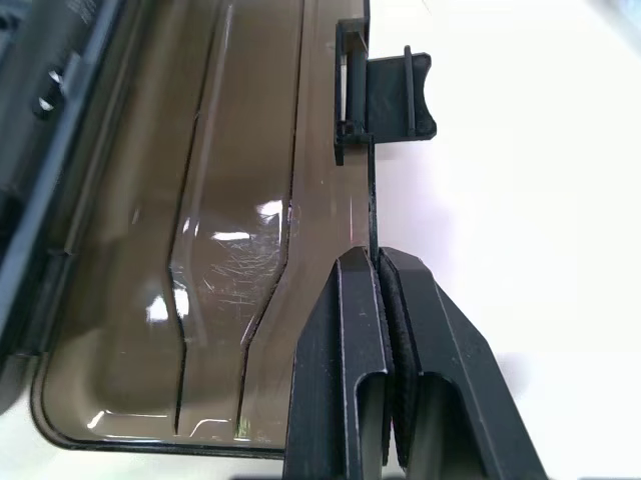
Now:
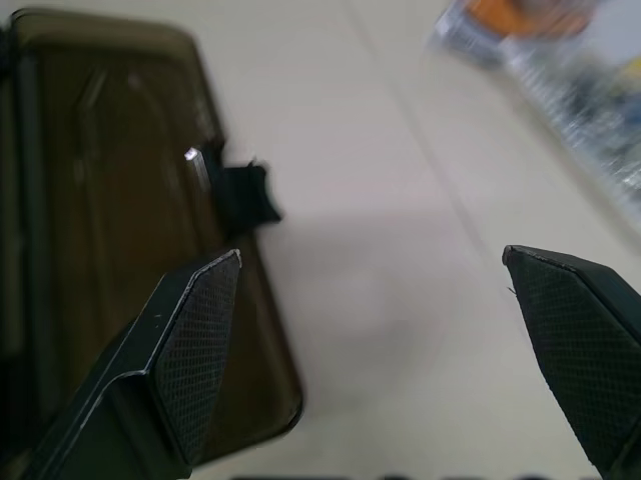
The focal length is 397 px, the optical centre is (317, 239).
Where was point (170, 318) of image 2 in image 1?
on the gripper
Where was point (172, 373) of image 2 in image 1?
on the gripper
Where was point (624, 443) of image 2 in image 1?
on the gripper
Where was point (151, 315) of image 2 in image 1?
on the gripper
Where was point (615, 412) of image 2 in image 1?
on the gripper
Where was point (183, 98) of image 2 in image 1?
out of view
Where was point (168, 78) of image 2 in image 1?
out of view
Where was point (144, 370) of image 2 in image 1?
on the gripper
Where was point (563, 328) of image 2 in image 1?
on the gripper
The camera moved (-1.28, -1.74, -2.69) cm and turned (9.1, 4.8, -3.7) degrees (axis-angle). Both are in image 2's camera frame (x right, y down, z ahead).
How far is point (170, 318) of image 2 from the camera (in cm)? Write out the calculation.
Match in image 1: it moves with the camera, so can't triangulate
Depth by eye ~ 6.5 cm
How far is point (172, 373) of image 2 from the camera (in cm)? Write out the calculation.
Match in image 1: it moves with the camera, so can't triangulate
Depth by eye ~ 6.3 cm
